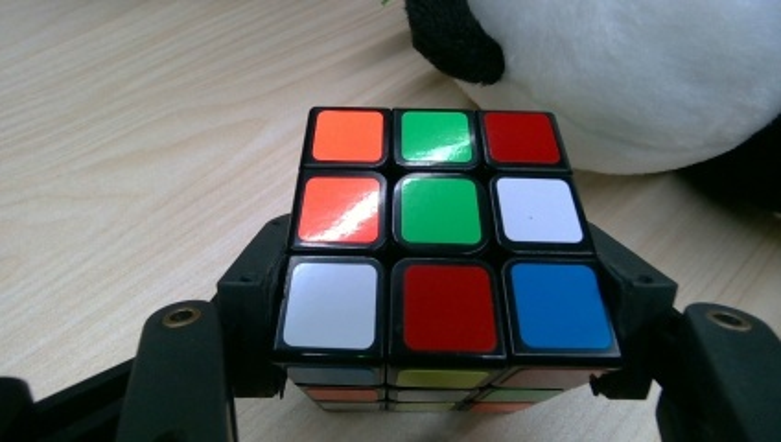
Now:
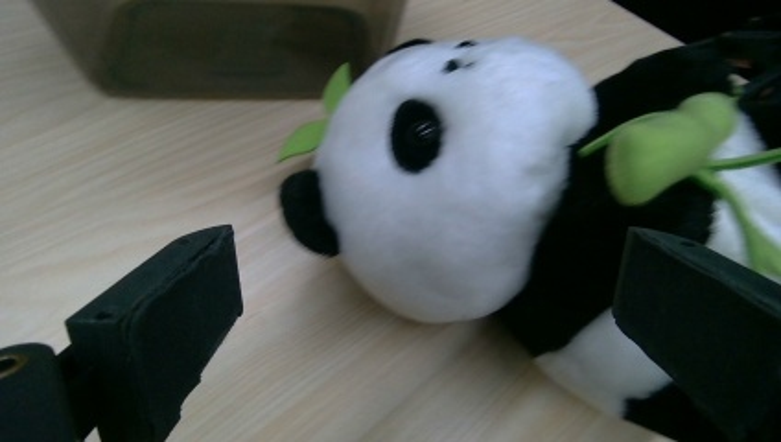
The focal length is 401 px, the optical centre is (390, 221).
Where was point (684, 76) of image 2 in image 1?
moved
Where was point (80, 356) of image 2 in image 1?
on the gripper
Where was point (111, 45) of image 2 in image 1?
out of view
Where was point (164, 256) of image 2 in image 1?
on the gripper
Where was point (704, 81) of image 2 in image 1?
moved
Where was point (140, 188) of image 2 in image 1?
[207, 75]
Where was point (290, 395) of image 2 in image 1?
hidden
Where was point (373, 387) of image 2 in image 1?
hidden
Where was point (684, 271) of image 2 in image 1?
on the gripper
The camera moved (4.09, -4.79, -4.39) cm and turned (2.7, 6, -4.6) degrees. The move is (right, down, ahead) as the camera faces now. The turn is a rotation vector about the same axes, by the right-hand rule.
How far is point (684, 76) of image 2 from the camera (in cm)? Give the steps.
In image 1: it moved, so can't triangulate
Estimated depth ~ 14.2 cm
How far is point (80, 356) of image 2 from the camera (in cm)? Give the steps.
In image 1: it moves with the camera, so can't triangulate
Estimated depth ~ 5.8 cm
